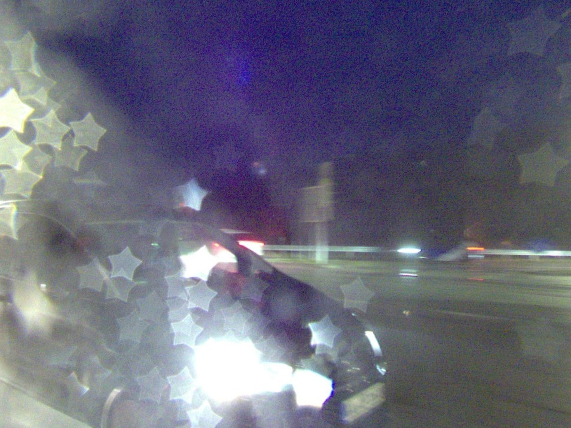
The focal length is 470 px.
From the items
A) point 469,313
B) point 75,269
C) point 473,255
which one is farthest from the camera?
point 473,255

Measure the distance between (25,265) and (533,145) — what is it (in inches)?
704

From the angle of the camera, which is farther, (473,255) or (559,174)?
(473,255)

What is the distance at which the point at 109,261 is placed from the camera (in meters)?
4.77

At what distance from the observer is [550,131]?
705 inches

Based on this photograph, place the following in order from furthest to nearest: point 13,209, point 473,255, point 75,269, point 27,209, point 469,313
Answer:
1. point 473,255
2. point 469,313
3. point 75,269
4. point 27,209
5. point 13,209

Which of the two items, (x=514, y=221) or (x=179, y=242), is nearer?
(x=179, y=242)

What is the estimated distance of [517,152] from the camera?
1849 cm

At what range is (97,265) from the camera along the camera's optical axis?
4778mm

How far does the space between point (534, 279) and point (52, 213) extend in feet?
59.2

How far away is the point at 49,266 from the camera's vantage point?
5.40 meters

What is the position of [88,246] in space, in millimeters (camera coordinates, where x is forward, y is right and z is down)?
(4767, -2106, 331)

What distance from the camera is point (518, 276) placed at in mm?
18355

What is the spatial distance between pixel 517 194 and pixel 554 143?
2.01 meters

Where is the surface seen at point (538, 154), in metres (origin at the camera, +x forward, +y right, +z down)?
(18.16, 8.91, -2.06)

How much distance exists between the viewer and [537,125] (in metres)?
18.1

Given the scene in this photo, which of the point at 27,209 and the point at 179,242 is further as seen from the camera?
the point at 179,242

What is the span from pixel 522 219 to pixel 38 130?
1874 centimetres

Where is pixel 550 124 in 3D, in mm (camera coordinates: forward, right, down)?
(17878, 9160, -3029)

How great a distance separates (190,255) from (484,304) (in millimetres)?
7155

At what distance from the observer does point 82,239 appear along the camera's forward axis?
466 cm

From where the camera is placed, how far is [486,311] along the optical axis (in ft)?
29.0

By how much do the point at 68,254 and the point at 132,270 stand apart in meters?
1.91
